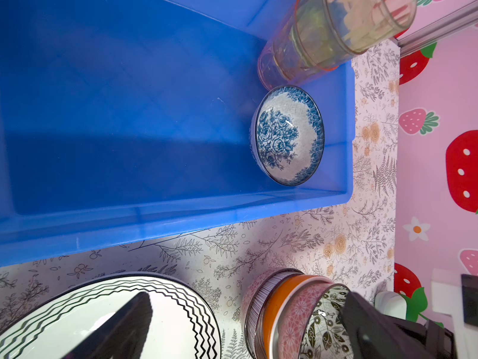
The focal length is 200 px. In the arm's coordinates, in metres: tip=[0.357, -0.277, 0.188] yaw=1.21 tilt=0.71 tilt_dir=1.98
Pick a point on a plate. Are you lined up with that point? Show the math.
Plate: at (57, 325)
Going straight down, the gripper lands at: (169, 234)
Error right in the picture: about -0.097 m
Error up in the picture: about -0.059 m
Picture right, in the arm's axes = (cos(yaw), sin(yaw)) = (cos(1.21), sin(1.21)) = (0.353, 0.936)
Picture up, in the arm's axes = (-sin(yaw), cos(yaw)) = (-0.936, 0.353)
Move = error right * picture right + error up * picture up = -0.097 * (0.353, 0.936) + (-0.059) * (-0.936, 0.353) = (0.021, -0.112) m
New position = tip + move = (0.357, -0.277) + (0.021, -0.112) = (0.378, -0.389) m
Length of the move = sqrt(0.021^2 + (-0.112)^2) = 0.114 m
Lined up (within 0.02 m)? 0.114 >= 0.02, so no
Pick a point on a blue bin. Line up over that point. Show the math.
Blue bin: at (118, 92)
Going straight down, the gripper lands at: (169, 234)
Error right in the picture: about -0.053 m
Error up in the picture: about 0.146 m
Picture right, in the arm's axes = (cos(yaw), sin(yaw)) = (cos(1.21), sin(1.21)) = (0.353, 0.936)
Picture up, in the arm's axes = (-sin(yaw), cos(yaw)) = (-0.936, 0.353)
Move = error right * picture right + error up * picture up = -0.053 * (0.353, 0.936) + 0.146 * (-0.936, 0.353) = (-0.155, 0.002) m
New position = tip + move = (0.357, -0.277) + (-0.155, 0.002) = (0.202, -0.275) m
Length of the move = sqrt((-0.155)^2 + 0.002^2) = 0.155 m
Already lined up (within 0.02 m)? 0.155 >= 0.02, so no
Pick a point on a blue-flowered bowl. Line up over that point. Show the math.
Blue-flowered bowl: at (286, 130)
Going straight down, the gripper lands at: (169, 234)
Error right in the picture: about 0.160 m
Error up in the picture: about 0.135 m
Picture right, in the arm's axes = (cos(yaw), sin(yaw)) = (cos(1.21), sin(1.21)) = (0.353, 0.936)
Picture up, in the arm's axes = (-sin(yaw), cos(yaw)) = (-0.936, 0.353)
Move = error right * picture right + error up * picture up = 0.160 * (0.353, 0.936) + 0.135 * (-0.936, 0.353) = (-0.070, 0.197) m
New position = tip + move = (0.357, -0.277) + (-0.070, 0.197) = (0.287, -0.080) m
Length of the move = sqrt((-0.070)^2 + 0.197^2) = 0.209 m
Already lined up (within 0.02 m)? 0.209 >= 0.02, so no
